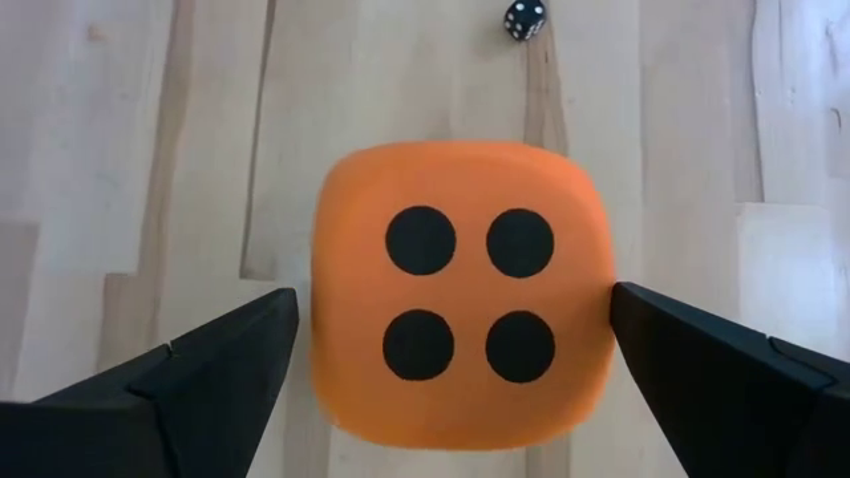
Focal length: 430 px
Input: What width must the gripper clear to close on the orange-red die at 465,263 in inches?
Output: 2.9
